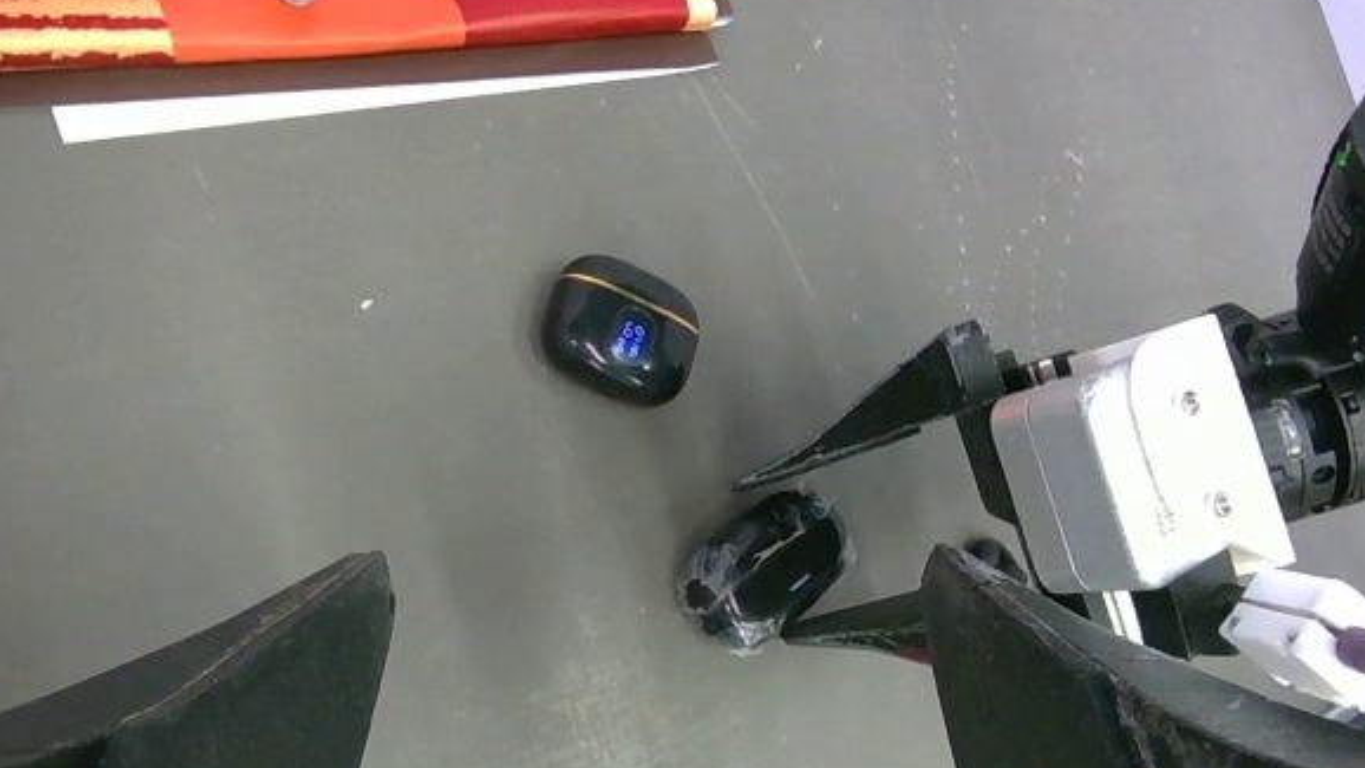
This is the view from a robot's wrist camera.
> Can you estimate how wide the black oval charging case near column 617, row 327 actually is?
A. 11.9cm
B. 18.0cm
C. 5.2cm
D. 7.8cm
C. 5.2cm
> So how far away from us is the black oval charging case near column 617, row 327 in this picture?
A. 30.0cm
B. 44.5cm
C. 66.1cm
A. 30.0cm
